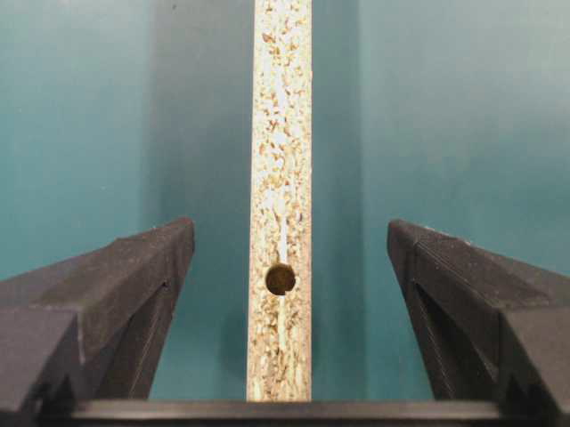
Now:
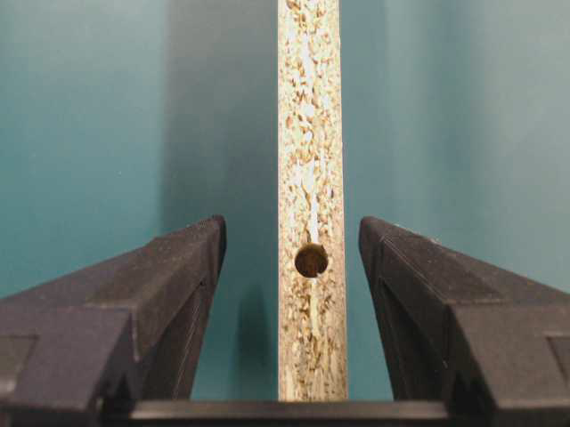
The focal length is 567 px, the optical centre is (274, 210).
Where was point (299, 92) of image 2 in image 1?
[272, 121]
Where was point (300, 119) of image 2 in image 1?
[273, 146]
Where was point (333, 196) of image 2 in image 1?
[302, 219]
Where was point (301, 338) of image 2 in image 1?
[269, 352]
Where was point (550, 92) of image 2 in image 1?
[512, 120]
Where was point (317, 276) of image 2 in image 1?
[285, 294]
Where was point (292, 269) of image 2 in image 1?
[262, 288]
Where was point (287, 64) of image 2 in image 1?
[261, 94]
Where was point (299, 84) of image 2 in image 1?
[272, 114]
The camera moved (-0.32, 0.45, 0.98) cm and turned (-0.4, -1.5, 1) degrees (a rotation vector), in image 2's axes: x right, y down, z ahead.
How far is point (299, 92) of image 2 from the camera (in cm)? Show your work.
Match in image 1: (272, 121)
Lens distortion: small
Corrected for the turn = (272, 121) rotated by (0.4, 1.5, -1) degrees = (285, 117)
Parallax in y = 117 − 92 = 25 px
Pixels from centre = 117 − 210 = -93 px
Depth = (focal length × move down − pixels from centre × move ahead) ÷ parallax = (567 × 0.45 − (-93) × 0.98) ÷ 25 = (255.15 − (-91.14)) ÷ 25 = 346.29 ÷ 25 = 13.9 cm
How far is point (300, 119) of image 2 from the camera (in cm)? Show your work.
Match in image 1: (273, 146)
Lens distortion: small
Corrected for the turn = (273, 146) rotated by (0.4, 1.5, -1) degrees = (287, 142)
Parallax in y = 142 − 119 = 23 px
Pixels from centre = 142 − 210 = -68 px
Depth = (focal length × move down − pixels from centre × move ahead) ÷ parallax = (567 × 0.45 − (-68) × 0.98) ÷ 23 = (255.15 − (-66.64)) ÷ 23 = 321.79 ÷ 23 = 14.0 cm
